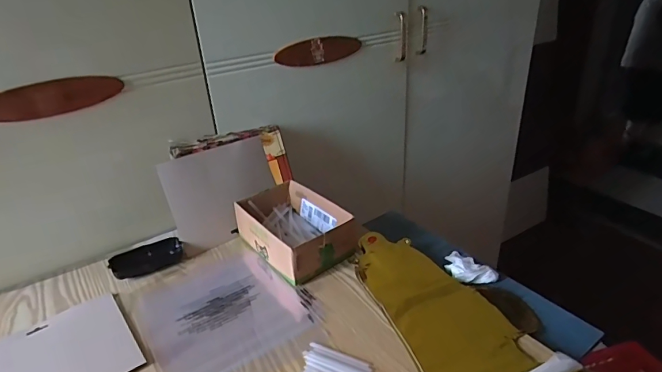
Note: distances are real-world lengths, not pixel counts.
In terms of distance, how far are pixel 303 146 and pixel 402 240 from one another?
15.23 inches

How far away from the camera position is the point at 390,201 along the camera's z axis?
3.478 feet

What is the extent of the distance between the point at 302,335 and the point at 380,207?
545 mm

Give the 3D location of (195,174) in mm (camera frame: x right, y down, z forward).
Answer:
(-239, -20, 740)

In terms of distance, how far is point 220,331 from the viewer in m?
0.567

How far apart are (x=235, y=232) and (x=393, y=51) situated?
0.520m

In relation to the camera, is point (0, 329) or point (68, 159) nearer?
point (0, 329)

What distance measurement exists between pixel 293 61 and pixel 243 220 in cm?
33.6

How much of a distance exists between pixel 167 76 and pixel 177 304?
386 mm

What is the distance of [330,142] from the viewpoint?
39.09 inches

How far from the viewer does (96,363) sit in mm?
532

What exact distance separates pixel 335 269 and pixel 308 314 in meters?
0.103

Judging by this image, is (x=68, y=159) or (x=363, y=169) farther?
(x=363, y=169)

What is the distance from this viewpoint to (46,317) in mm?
605

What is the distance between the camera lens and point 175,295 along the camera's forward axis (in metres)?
0.635

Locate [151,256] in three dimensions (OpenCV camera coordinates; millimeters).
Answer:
(-302, 119, 704)

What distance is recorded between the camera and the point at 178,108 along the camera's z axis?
0.750 metres

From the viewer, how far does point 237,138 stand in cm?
78.9

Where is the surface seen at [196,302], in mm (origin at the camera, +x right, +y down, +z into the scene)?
(-200, 173, 621)

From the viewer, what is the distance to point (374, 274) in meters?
0.651

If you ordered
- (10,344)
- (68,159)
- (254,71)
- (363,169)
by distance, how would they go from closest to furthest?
(10,344) → (68,159) → (254,71) → (363,169)

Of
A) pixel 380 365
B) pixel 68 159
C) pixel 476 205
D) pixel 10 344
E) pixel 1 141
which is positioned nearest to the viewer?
pixel 380 365
